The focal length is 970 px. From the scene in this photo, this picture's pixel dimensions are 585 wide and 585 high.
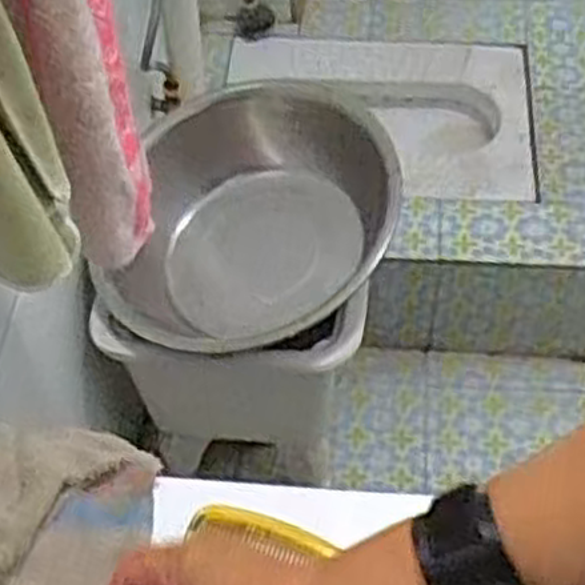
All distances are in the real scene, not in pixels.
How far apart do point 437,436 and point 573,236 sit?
0.374m

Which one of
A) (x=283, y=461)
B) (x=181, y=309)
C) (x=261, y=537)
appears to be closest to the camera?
(x=261, y=537)

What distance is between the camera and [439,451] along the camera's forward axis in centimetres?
152.9

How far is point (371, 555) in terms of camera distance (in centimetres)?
42.0

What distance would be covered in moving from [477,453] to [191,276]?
0.551 m

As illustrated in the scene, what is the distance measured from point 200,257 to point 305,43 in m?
0.670

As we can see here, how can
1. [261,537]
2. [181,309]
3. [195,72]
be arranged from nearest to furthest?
[261,537] < [181,309] < [195,72]

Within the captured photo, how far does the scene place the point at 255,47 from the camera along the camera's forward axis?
175.3cm

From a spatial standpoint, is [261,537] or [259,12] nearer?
[261,537]

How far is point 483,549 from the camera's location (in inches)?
15.50

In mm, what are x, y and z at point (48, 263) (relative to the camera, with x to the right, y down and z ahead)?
(-148, -18, 589)

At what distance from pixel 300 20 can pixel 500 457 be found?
87.5 centimetres

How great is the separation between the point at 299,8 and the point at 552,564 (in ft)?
5.247

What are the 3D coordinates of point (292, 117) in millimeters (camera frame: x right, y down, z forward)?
(0, -219, 1229)

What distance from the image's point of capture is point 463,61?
1.724 meters

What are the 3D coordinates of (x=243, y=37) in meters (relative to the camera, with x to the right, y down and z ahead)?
(-0.088, -0.452, 1.746)

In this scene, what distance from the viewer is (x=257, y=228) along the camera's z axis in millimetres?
1271

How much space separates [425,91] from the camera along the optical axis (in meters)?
1.722

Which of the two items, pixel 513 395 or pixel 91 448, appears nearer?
pixel 91 448

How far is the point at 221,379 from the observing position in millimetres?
1463

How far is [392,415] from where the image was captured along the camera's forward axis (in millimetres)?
1548

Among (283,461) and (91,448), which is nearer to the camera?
(91,448)

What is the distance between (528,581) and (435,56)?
4.778 ft
